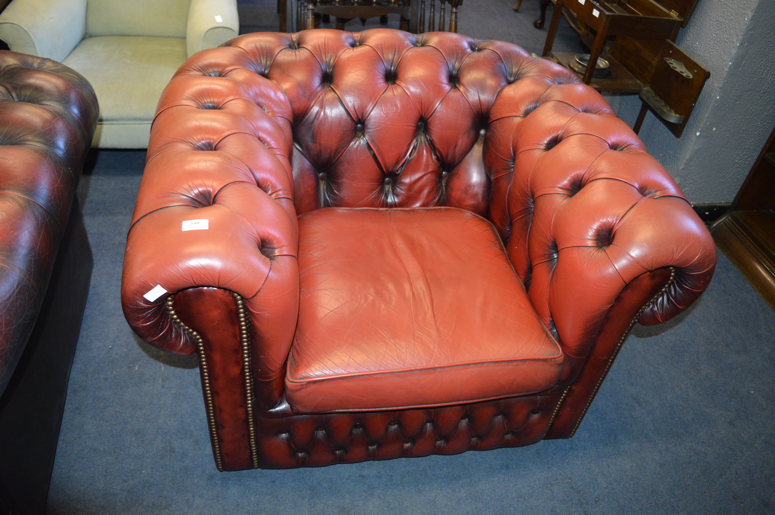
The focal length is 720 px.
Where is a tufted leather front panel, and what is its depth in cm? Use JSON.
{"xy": [402, 433], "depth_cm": 138.7}
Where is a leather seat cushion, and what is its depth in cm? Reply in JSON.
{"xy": [411, 314], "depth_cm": 132.3}
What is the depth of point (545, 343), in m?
1.310
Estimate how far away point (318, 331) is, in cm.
127.8
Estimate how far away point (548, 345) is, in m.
1.308
